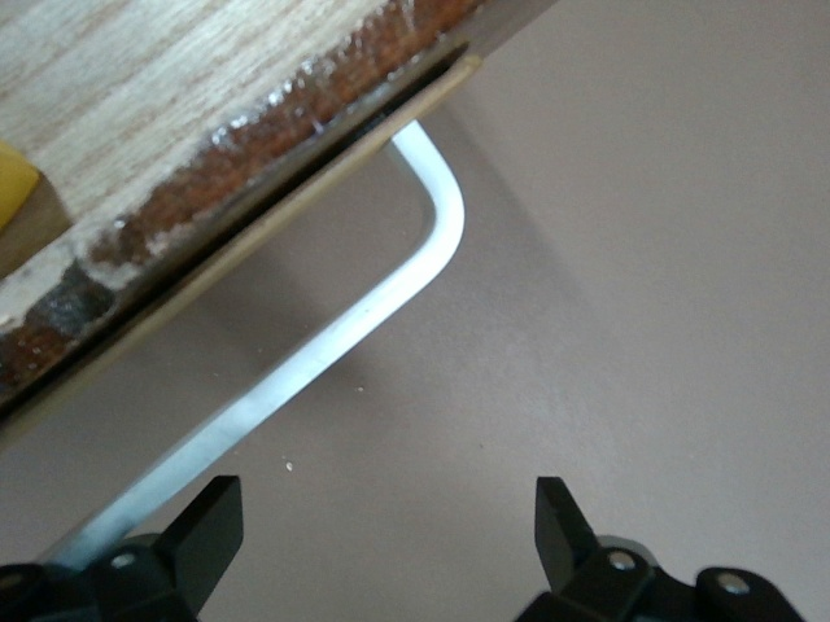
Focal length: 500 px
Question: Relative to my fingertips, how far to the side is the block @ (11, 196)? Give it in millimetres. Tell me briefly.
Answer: The arm's lateral step to align the jaws with the block @ (11, 196) is 140 mm left.

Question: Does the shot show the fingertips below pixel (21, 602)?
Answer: No.

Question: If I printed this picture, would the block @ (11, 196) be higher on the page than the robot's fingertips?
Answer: Yes.

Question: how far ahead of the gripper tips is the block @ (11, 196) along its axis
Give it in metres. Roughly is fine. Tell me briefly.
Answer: Along the tool axis, the block @ (11, 196) sits beyond the tool tip by 0.03 m.

